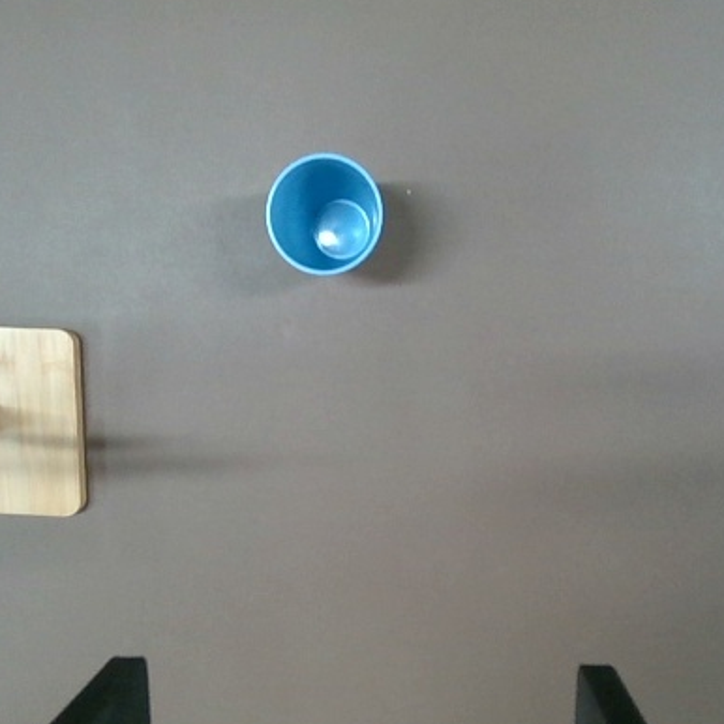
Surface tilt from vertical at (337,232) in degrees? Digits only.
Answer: 86
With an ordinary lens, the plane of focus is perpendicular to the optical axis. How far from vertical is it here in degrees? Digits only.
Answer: 84
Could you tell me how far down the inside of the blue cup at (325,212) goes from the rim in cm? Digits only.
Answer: 8.8
